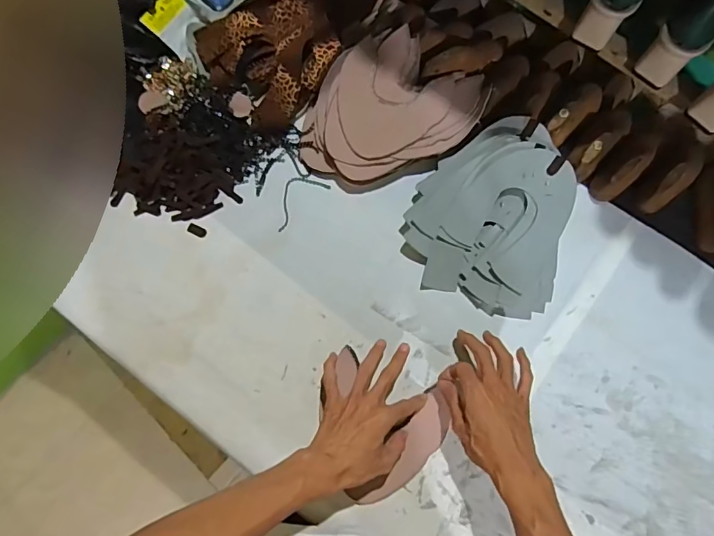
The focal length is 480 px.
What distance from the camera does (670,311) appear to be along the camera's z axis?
2.044ft

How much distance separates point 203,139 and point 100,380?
3.380 ft

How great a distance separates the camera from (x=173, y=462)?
1.376m

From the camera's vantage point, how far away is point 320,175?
69.9 centimetres

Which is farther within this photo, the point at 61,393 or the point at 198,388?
the point at 61,393

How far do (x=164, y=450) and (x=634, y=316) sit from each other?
4.182 ft

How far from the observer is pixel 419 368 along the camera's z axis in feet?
2.049

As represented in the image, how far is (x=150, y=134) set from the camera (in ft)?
2.329

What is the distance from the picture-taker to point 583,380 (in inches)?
24.15

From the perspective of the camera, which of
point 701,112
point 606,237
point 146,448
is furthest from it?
point 146,448

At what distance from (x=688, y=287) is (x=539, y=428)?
28.2cm

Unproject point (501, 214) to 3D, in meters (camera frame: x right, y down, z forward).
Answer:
(0.190, -0.070, 0.616)

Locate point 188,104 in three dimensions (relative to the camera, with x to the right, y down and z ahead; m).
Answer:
(-0.248, -0.241, 0.705)

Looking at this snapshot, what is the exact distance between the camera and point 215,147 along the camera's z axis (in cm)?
69.2

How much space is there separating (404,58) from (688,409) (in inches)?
23.87

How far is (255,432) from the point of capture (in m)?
0.612

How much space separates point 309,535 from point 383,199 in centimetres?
42.7

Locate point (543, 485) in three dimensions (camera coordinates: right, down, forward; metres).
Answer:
(0.178, 0.207, 0.453)

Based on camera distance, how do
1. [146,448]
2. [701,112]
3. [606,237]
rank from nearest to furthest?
[701,112]
[606,237]
[146,448]

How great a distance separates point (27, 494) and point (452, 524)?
1.355 meters

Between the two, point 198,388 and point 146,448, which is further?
point 146,448

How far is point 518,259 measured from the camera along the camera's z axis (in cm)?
60.1

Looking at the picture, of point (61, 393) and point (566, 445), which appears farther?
point (61, 393)
